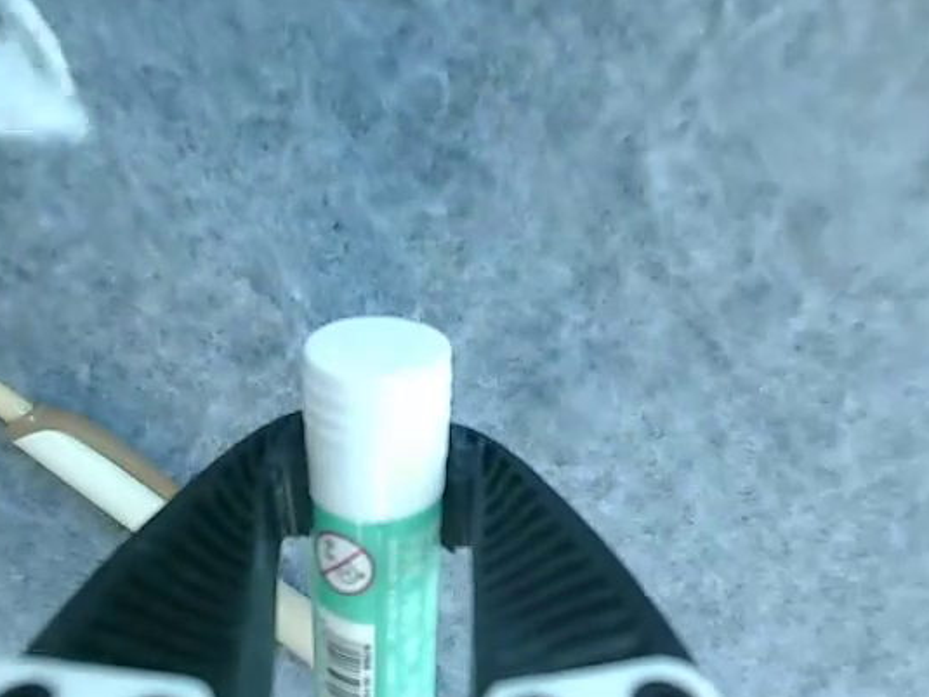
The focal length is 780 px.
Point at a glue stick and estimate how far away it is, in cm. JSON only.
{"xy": [377, 379], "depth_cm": 10.8}
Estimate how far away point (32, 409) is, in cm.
17.1
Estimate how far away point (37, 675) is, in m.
0.072
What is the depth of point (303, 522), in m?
0.117
